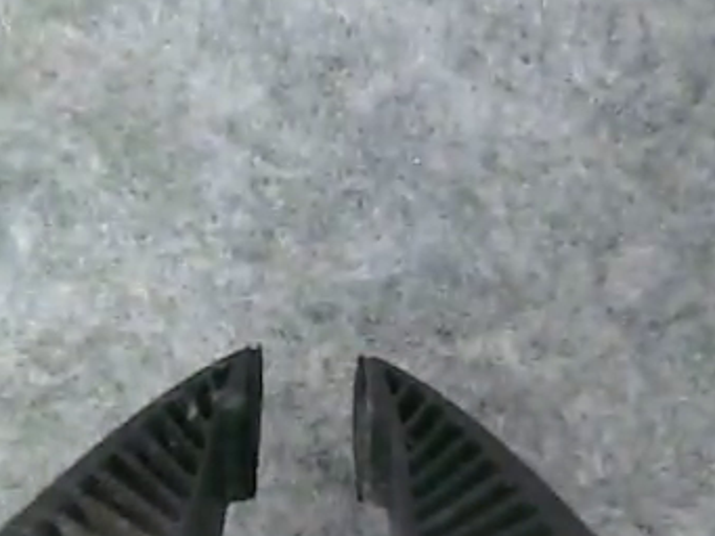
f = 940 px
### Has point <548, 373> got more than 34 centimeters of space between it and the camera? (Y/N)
N

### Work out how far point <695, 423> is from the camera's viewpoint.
roughly 14.4 centimeters

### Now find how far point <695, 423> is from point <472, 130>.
roughly 5.6 centimeters

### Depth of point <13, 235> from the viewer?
roughly 13.8 centimeters

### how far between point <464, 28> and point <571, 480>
roughly 7.1 centimeters

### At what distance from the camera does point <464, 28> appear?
roughly 14.4 centimeters

